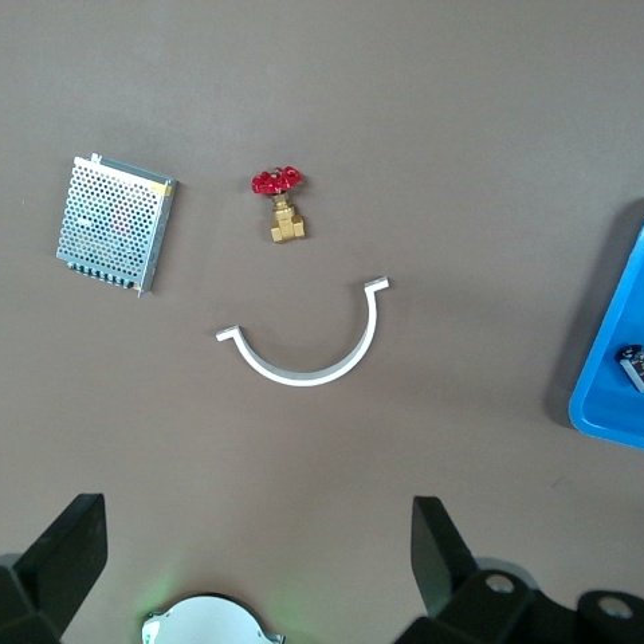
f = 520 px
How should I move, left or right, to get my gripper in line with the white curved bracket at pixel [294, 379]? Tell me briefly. Confirmed: right.
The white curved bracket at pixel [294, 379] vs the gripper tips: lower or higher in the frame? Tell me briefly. The white curved bracket at pixel [294, 379] is higher in the frame.
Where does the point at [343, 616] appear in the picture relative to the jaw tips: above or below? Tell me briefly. The point at [343, 616] appears below the jaw tips in the picture.
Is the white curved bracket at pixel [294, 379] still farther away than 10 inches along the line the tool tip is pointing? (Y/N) Y
